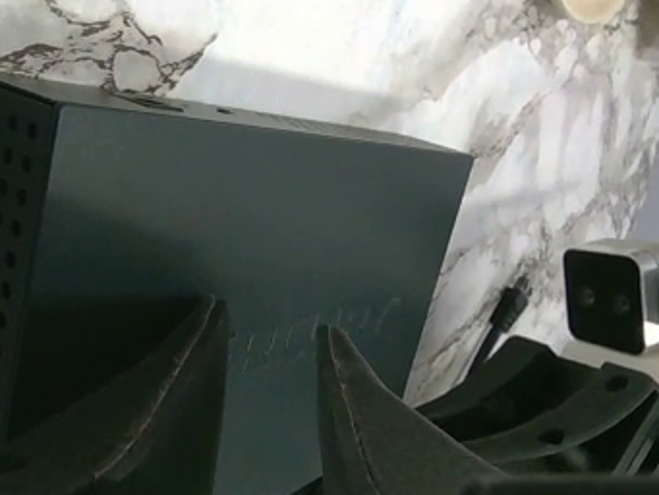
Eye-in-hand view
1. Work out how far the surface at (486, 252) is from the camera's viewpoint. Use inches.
Approx. 14.2 inches
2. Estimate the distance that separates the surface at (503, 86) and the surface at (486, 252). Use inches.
Approx. 3.3 inches
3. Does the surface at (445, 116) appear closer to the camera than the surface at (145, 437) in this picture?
No
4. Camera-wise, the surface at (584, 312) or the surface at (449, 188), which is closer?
The surface at (449, 188)
